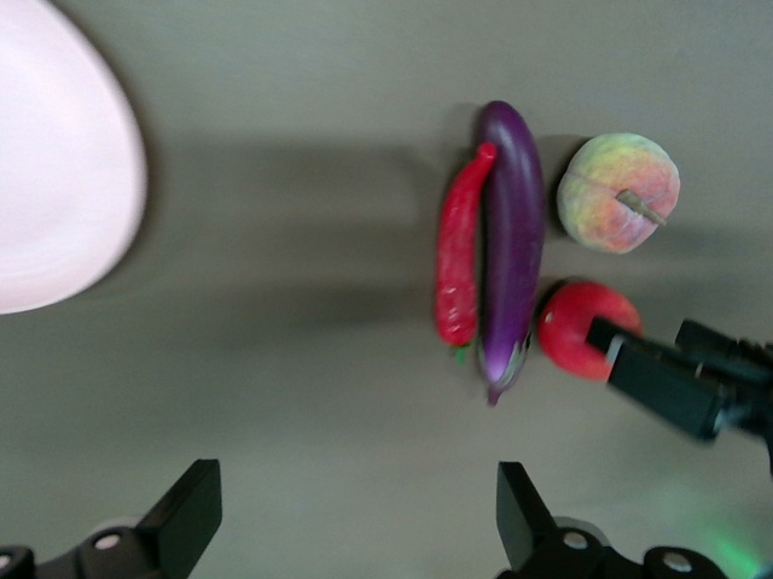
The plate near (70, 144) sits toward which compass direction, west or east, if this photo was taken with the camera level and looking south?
East
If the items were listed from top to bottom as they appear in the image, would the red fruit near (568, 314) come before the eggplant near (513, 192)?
No
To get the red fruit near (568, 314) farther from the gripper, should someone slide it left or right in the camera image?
Right
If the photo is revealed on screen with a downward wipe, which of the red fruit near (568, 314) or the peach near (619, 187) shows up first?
The peach
